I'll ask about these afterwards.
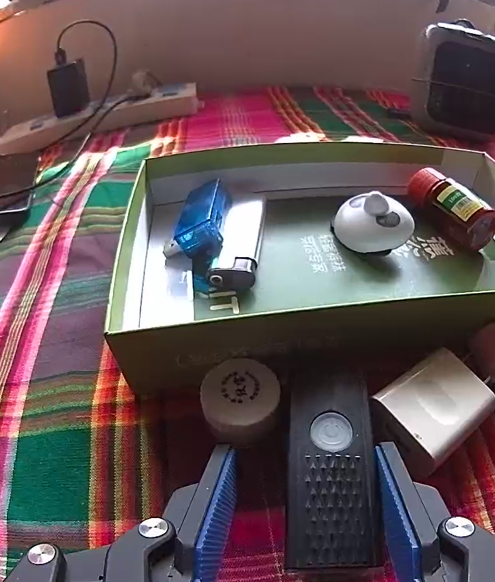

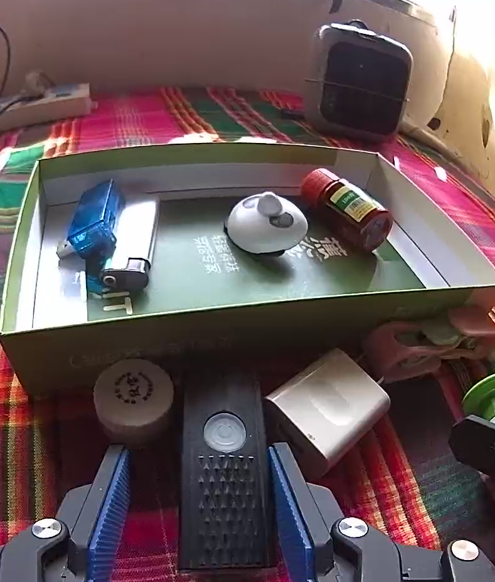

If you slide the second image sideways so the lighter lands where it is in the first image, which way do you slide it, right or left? Right.
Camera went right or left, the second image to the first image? Left.
